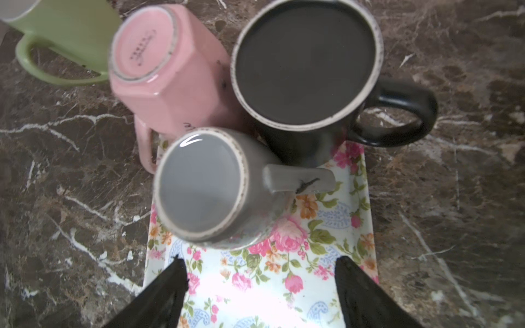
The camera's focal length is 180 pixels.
If the black mug @ column 307, row 56 and the pink mug @ column 168, row 58 were swept rightward together in the camera's view, which of the black mug @ column 307, row 56 or the pink mug @ column 168, row 58 would be at the back, liable to be bumped from behind? the pink mug
Would it be wrong to say the gripper is to the right of the pink mug @ column 168, row 58 in the wrist camera image? no
